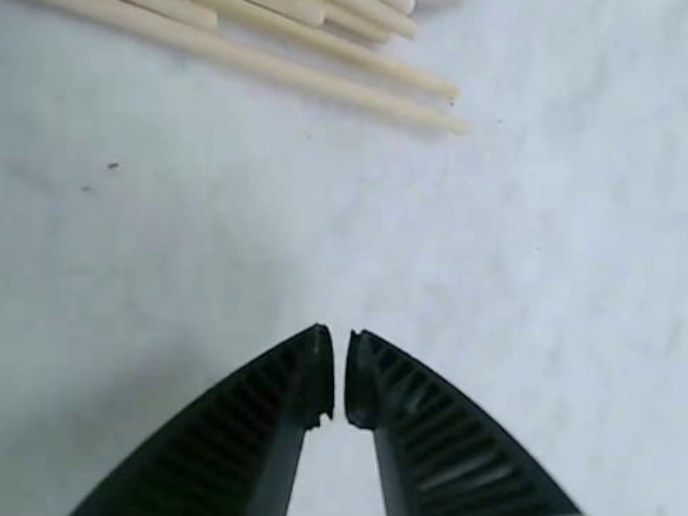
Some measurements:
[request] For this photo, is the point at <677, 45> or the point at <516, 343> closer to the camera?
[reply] The point at <516, 343>.
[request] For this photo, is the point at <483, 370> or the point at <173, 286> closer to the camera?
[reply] The point at <173, 286>.
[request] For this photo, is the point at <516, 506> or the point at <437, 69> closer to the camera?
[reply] The point at <516, 506>.
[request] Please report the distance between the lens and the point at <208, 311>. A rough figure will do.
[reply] 6 inches.
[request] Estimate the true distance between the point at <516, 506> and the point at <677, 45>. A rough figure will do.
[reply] 7 inches.
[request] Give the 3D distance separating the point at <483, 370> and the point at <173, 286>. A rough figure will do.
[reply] 3 inches.
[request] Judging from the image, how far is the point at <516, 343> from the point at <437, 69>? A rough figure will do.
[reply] 3 inches.
